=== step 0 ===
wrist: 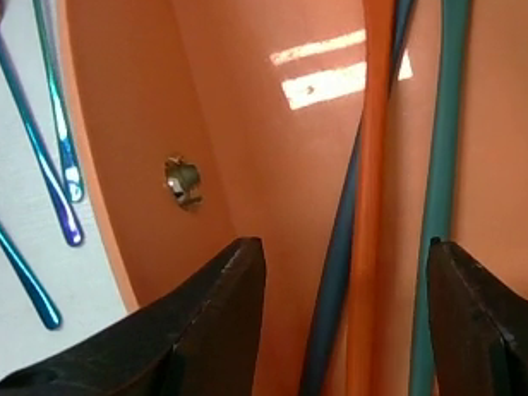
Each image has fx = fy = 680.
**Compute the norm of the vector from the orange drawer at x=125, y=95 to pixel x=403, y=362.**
The estimated distance from pixel x=403, y=362 to the orange drawer at x=125, y=95 is 10.6 cm.

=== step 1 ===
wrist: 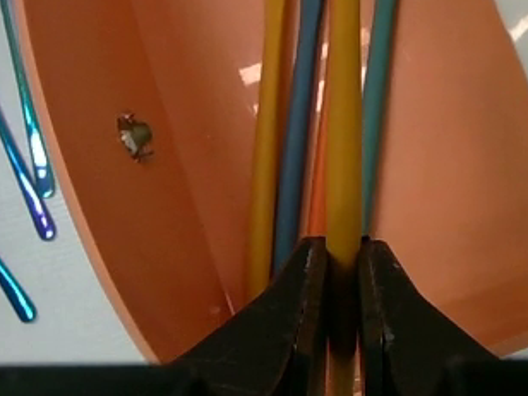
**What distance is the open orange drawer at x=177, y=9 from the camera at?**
From the viewpoint of this photo, the open orange drawer at x=177, y=9 is 23.3 cm away.

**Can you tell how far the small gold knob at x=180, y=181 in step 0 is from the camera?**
The image puts the small gold knob at x=180, y=181 in step 0 at a depth of 18.4 cm.

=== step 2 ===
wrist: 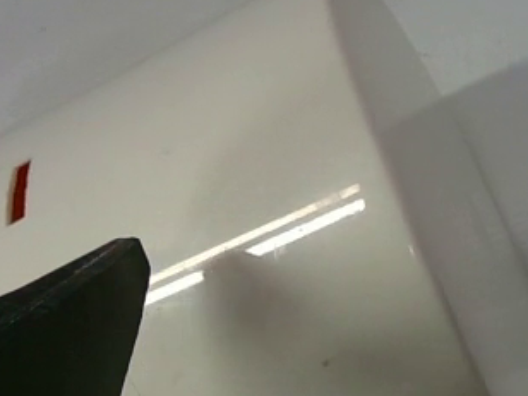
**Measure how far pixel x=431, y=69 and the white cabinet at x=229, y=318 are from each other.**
The distance from pixel x=431, y=69 to the white cabinet at x=229, y=318 is 27.5 cm.

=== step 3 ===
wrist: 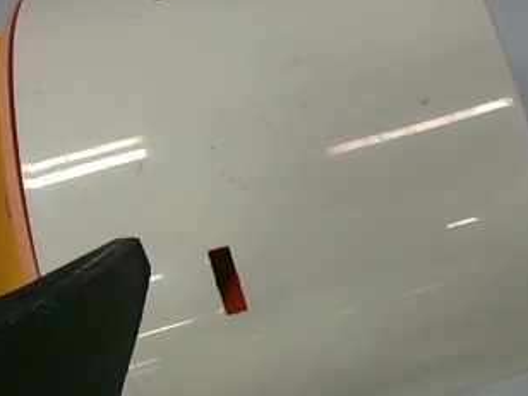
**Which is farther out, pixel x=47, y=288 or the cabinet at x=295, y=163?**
Comparing the cabinet at x=295, y=163 and pixel x=47, y=288, the more distant object is the cabinet at x=295, y=163.

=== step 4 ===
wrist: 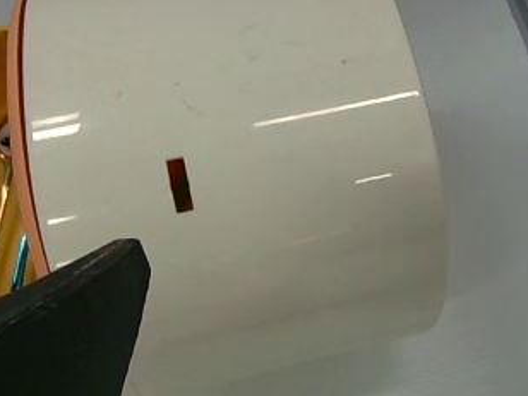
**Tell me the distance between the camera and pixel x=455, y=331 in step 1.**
Measured from the camera, pixel x=455, y=331 in step 1 is 9.0 cm away.

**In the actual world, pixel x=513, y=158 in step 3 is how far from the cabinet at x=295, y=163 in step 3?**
A string stretched from pixel x=513, y=158 in step 3 to the cabinet at x=295, y=163 in step 3 would measure 6.9 cm.

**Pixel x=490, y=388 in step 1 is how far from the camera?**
The depth of pixel x=490, y=388 in step 1 is 3.7 cm.

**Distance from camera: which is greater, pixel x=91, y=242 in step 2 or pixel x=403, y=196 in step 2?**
Of pixel x=91, y=242 in step 2 and pixel x=403, y=196 in step 2, the one sitting further away is pixel x=91, y=242 in step 2.

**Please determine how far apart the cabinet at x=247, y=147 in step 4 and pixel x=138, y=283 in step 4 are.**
The 3D distance between the cabinet at x=247, y=147 in step 4 and pixel x=138, y=283 in step 4 comes to 13.0 cm.

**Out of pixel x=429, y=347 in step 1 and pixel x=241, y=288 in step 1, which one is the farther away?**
Between pixel x=429, y=347 in step 1 and pixel x=241, y=288 in step 1, the greater distance from the camera belongs to pixel x=241, y=288 in step 1.

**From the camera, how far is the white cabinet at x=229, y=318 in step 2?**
Along the camera's viewing axis, the white cabinet at x=229, y=318 in step 2 is 16.3 cm out.

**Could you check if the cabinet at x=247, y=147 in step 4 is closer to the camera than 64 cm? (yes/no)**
Yes.

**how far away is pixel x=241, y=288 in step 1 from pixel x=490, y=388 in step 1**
The actual distance between pixel x=490, y=388 in step 1 and pixel x=241, y=288 in step 1 is close to 18.6 cm.

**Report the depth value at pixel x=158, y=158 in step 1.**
Pixel x=158, y=158 in step 1 has a depth from the camera of 21.4 cm.

